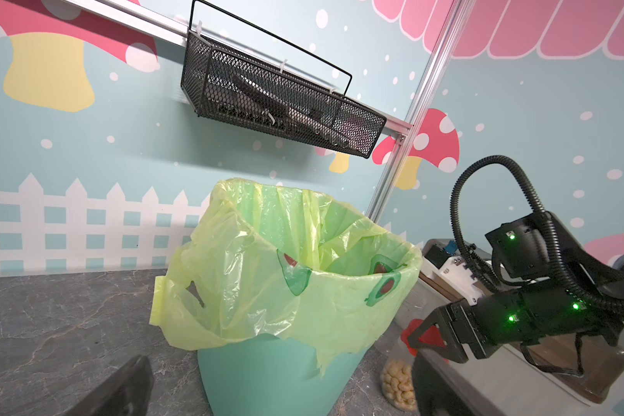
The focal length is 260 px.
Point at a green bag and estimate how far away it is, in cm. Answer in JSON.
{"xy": [294, 269], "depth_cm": 19.7}
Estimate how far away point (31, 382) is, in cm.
30.8
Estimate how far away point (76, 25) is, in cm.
38.1
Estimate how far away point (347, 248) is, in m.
0.383
